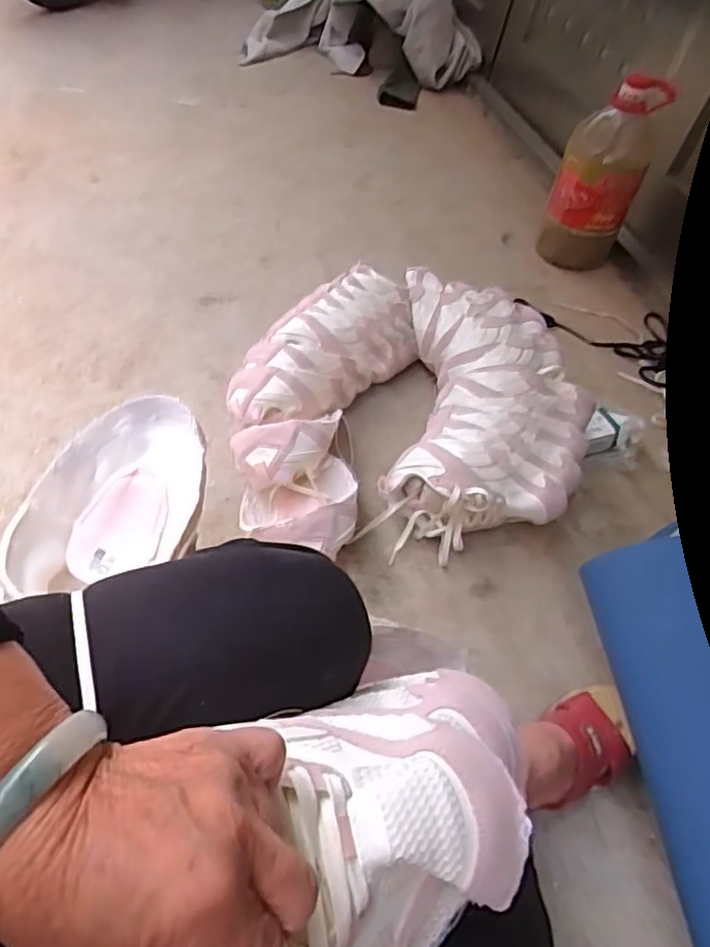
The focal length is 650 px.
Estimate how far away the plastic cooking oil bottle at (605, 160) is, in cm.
118.2
